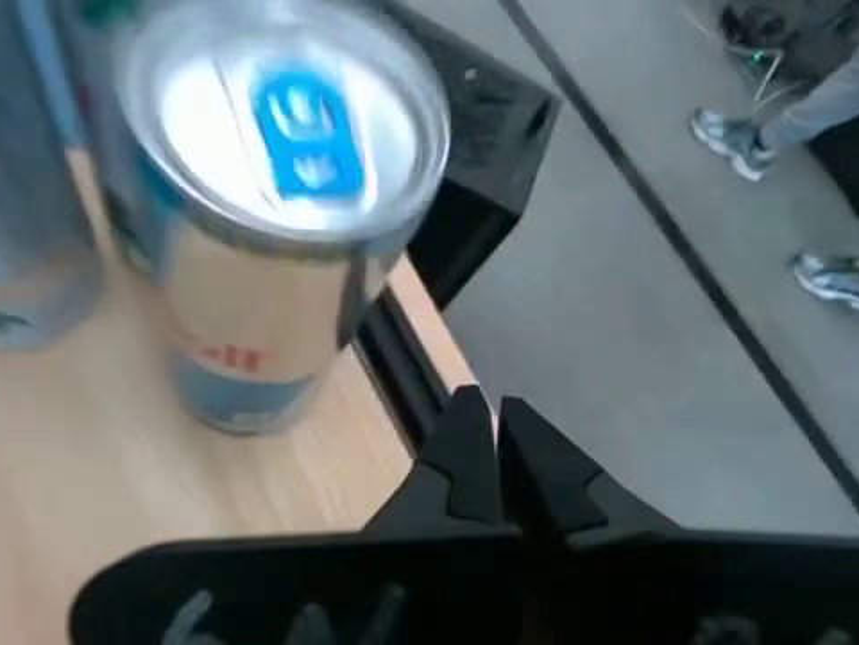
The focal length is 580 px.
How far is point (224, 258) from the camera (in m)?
0.094
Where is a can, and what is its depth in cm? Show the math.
Location: (283, 99)
Endpoints: (162, 229), (440, 175)
Size in the image = sqrt((440 - 162)**2 + (229 - 175)**2) = 283 px
Physical size ~ 4.7 cm
Depth = focal length * physical size / size in the image = 580 * 4.7 / 283 = 9.6 cm
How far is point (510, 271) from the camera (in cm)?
137.0
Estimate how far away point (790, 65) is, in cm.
217.4
